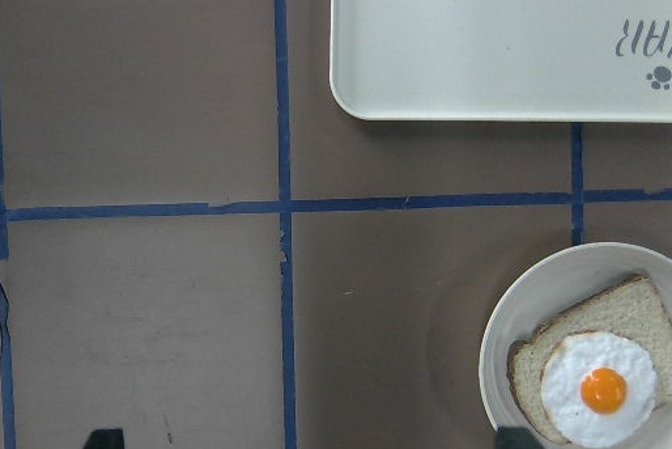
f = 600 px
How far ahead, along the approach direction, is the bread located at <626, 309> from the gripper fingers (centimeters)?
31.7 cm
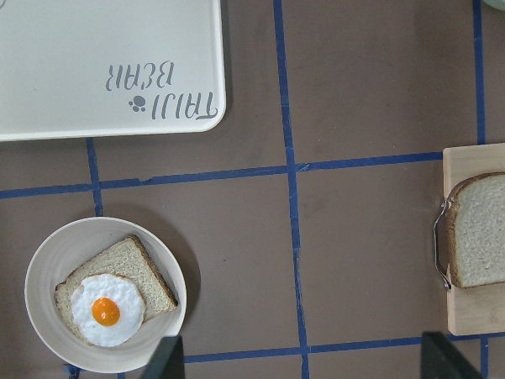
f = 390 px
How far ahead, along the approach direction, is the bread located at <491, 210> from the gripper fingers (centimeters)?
30.4 cm
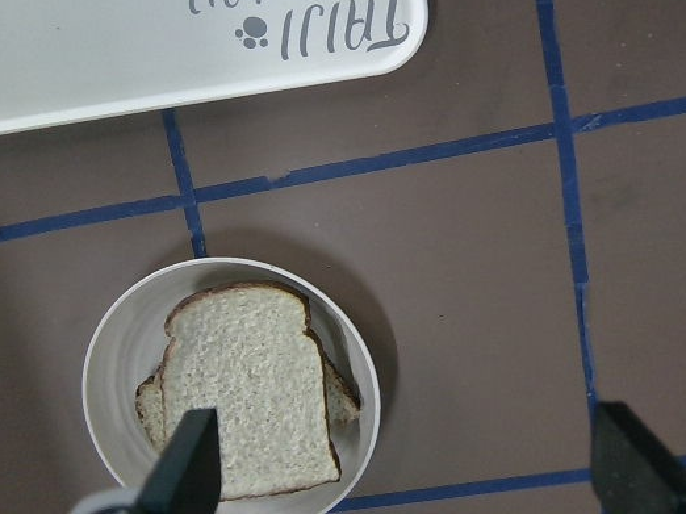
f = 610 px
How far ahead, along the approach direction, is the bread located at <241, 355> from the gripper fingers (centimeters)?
21.7 cm
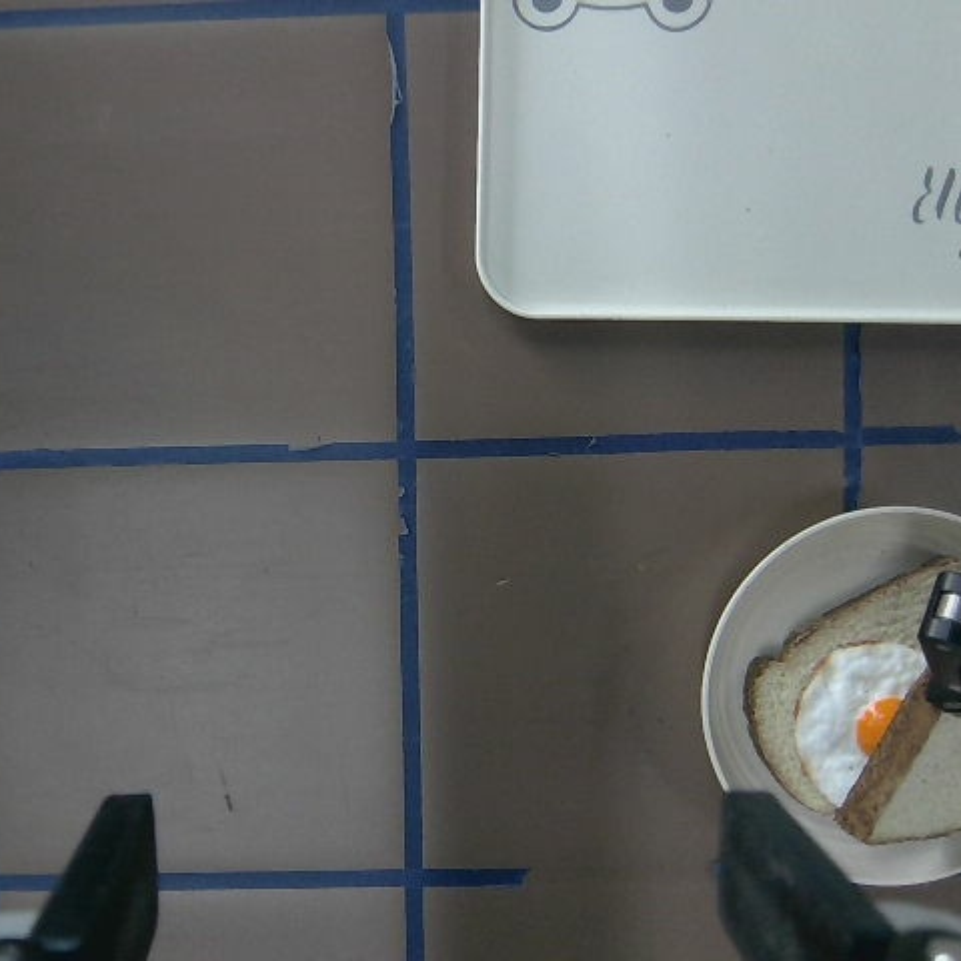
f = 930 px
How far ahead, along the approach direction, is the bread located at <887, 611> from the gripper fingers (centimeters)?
32.1 cm
